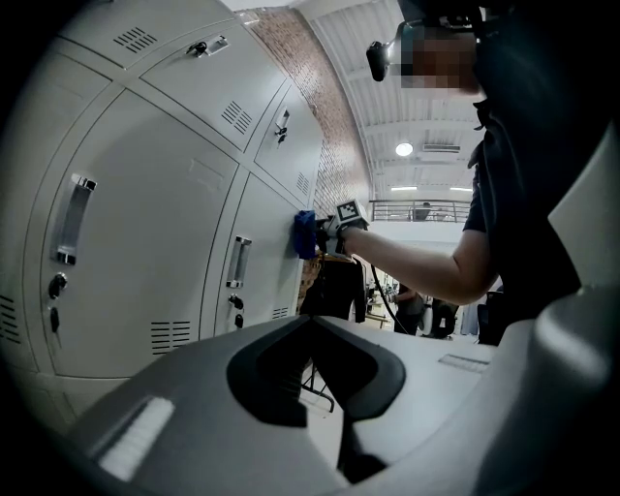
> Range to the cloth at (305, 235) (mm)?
469mm
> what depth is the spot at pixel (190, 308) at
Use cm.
19.6cm
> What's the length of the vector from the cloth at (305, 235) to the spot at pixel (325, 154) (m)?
1.684m
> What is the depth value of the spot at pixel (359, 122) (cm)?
327.7cm
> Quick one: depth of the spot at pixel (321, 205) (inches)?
64.5in
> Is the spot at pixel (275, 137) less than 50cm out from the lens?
Yes
